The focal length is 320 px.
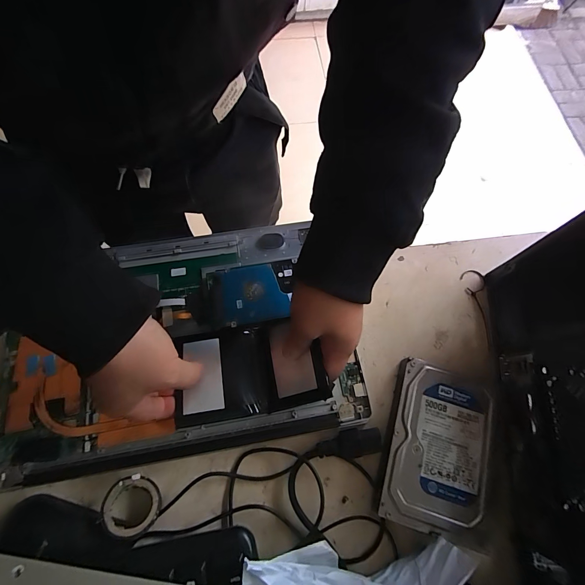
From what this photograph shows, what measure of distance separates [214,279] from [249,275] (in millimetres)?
38

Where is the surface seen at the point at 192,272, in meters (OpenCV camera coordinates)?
(-0.115, -0.023, 0.365)

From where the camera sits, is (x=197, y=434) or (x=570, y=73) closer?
(x=197, y=434)

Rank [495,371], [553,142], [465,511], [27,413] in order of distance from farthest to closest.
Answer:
[553,142] > [495,371] > [27,413] > [465,511]

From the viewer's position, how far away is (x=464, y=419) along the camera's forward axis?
0.981 ft

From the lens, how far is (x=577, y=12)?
5.436 ft

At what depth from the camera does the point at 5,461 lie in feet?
0.93

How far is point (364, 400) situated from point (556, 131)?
191.2 cm

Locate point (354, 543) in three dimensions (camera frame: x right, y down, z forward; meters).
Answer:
(0.055, 0.224, 0.283)

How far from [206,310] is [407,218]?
22.4 cm

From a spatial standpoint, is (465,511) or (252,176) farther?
(252,176)

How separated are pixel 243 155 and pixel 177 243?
190 millimetres

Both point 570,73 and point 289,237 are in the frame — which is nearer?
point 289,237

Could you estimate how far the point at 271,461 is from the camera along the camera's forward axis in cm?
30.5

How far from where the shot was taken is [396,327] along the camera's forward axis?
0.36 metres

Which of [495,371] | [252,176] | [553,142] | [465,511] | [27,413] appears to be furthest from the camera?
[553,142]

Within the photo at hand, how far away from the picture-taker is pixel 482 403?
0.31 metres

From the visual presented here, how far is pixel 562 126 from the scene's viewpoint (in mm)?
1505

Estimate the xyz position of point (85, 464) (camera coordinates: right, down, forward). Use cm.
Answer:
(-19.2, 16.0, 29.6)

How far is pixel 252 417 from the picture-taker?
304 mm

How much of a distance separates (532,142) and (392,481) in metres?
1.99

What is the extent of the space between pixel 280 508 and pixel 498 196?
204.9 cm

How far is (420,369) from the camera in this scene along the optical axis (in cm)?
31.8
